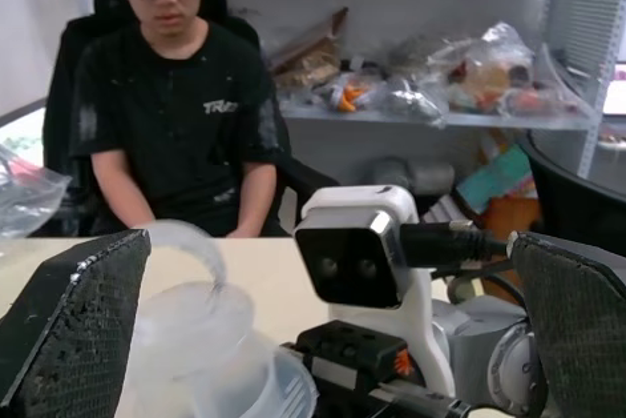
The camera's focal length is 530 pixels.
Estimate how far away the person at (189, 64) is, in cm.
109.4
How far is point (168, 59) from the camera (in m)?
1.05
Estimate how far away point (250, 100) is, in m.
1.11
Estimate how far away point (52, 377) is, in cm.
6.4
